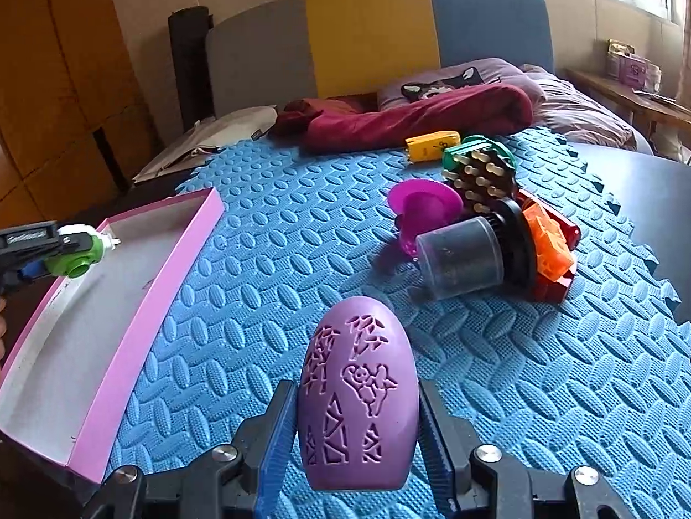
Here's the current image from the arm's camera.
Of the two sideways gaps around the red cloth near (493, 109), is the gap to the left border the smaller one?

no

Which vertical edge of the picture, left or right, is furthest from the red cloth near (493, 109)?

left

